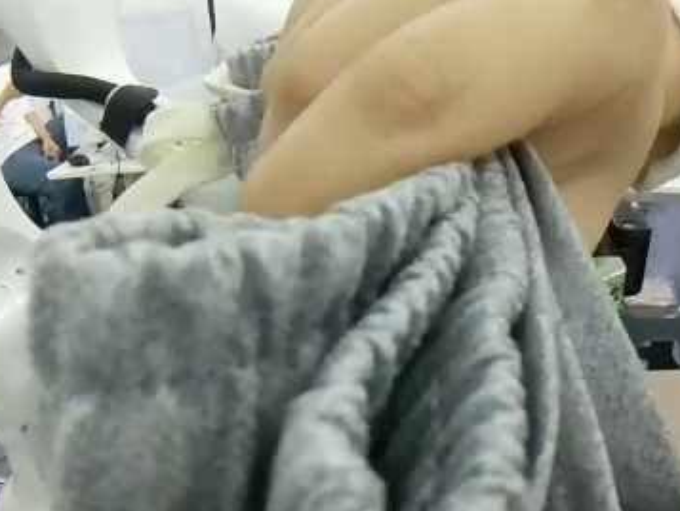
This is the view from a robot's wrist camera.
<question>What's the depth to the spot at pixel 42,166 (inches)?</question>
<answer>about 105.9 in</answer>
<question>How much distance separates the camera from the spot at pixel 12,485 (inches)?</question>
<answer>about 30.0 in</answer>
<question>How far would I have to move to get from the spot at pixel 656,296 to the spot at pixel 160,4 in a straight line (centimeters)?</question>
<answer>about 207.1 cm</answer>
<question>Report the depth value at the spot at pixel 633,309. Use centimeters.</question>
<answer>about 195.8 cm</answer>
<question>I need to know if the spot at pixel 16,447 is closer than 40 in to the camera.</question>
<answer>yes</answer>
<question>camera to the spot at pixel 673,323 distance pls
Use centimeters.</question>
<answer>about 193.0 cm</answer>
